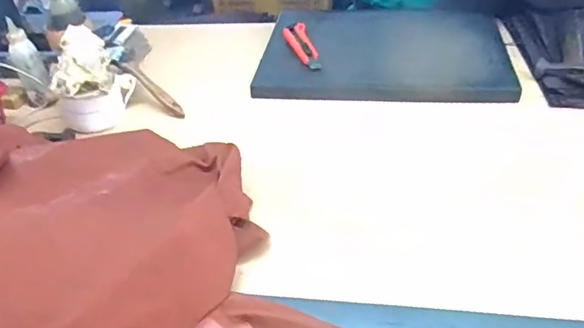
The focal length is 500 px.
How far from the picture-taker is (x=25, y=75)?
0.779 meters

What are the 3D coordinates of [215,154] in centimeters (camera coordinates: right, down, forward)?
(-9.3, -1.2, 60.5)

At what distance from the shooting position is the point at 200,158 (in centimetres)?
60.7

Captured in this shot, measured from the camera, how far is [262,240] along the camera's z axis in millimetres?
543

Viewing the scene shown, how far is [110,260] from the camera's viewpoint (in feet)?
1.534

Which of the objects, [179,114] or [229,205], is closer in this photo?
[229,205]

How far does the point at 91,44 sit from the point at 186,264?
0.392m

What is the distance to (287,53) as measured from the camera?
81.4 cm

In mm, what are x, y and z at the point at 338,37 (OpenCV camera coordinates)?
(80, -214, 847)

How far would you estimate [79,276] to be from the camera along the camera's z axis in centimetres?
45.2

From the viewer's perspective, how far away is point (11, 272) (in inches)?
18.13

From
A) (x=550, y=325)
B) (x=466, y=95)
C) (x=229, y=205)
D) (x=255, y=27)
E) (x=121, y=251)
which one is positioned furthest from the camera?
(x=255, y=27)

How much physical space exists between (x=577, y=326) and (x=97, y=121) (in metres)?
0.661

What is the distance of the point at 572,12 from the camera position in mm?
858

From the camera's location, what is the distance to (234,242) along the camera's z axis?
50.9 centimetres

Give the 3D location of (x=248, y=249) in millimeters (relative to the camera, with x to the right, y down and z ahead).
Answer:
(-46, 90, 528)

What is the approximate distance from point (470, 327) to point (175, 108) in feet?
1.667

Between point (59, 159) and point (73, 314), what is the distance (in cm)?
25.7

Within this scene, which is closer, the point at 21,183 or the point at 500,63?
the point at 21,183

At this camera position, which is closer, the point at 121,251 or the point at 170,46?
the point at 121,251

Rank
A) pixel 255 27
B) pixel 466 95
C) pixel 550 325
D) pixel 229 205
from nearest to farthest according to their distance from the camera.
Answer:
1. pixel 550 325
2. pixel 229 205
3. pixel 466 95
4. pixel 255 27

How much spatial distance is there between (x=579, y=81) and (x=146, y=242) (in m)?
0.627

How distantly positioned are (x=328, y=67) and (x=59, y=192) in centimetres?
43.4
